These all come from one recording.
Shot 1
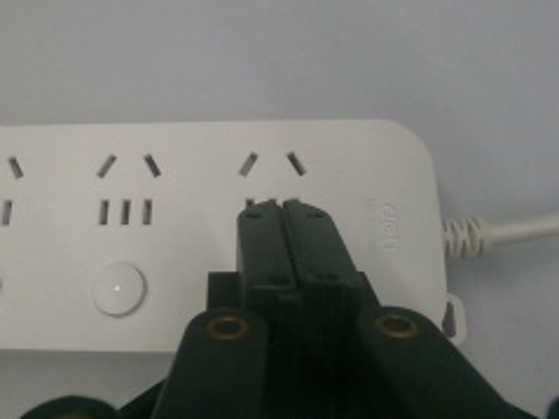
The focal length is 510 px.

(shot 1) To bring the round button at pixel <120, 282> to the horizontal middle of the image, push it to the right.
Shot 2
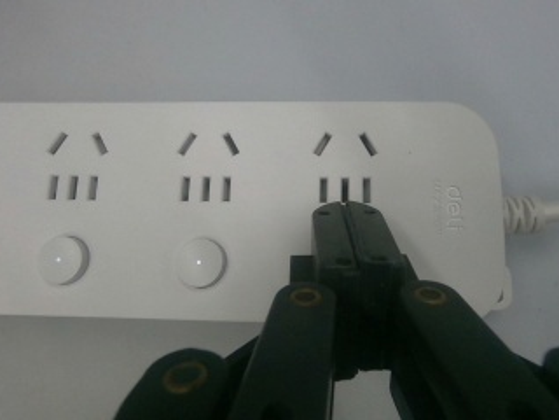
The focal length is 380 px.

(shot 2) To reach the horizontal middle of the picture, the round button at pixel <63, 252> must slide right.
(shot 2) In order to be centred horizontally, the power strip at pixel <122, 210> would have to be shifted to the right.
